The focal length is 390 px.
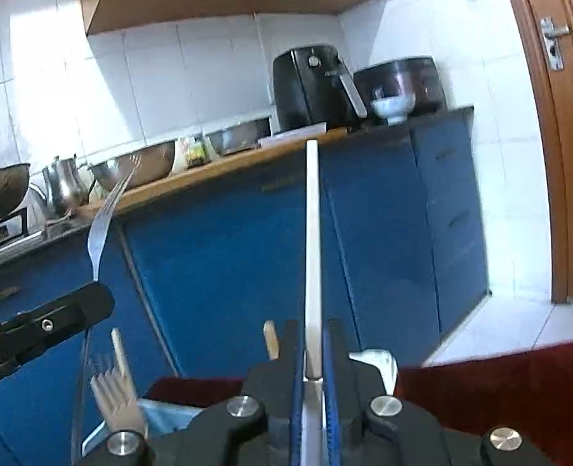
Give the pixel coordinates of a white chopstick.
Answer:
[311, 236]

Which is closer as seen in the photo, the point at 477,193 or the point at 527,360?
the point at 527,360

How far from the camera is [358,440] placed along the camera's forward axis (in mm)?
71

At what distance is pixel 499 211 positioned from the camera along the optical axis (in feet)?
4.440

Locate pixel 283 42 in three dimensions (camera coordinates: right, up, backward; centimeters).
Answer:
(-1.8, 75.0, -141.2)

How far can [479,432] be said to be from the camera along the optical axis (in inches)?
10.95

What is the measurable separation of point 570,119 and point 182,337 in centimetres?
130.6

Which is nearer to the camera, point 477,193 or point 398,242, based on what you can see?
point 398,242

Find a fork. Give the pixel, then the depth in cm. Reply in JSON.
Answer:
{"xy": [117, 401], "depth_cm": 20.6}

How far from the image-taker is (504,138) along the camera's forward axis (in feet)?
4.036

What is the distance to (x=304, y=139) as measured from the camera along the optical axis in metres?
0.854

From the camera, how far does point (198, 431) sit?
2.79 inches

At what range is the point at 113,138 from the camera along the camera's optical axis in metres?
1.067

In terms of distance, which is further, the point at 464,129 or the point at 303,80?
the point at 464,129

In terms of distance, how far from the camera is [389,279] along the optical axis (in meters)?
1.064

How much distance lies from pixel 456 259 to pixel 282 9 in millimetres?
1153

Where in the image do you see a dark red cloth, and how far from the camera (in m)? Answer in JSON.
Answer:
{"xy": [549, 414], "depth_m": 0.259}

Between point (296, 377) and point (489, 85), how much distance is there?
56.77 inches

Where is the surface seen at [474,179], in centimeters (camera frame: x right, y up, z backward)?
(71.9, 20.7, -136.0)

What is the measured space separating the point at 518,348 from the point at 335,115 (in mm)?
984
